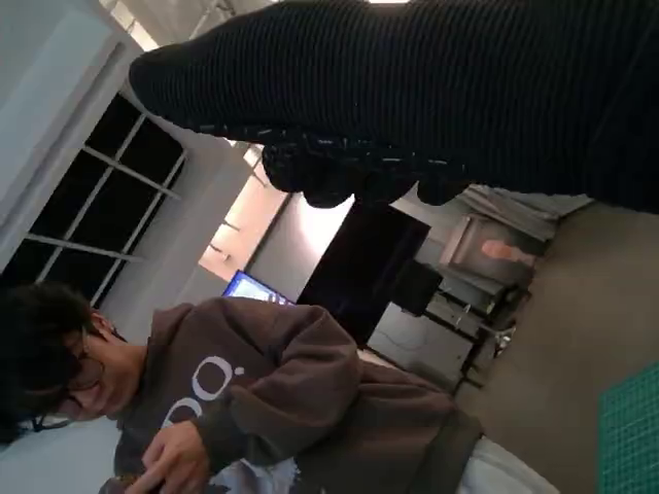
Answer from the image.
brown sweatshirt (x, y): (269, 391)
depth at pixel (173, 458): 498 millimeters
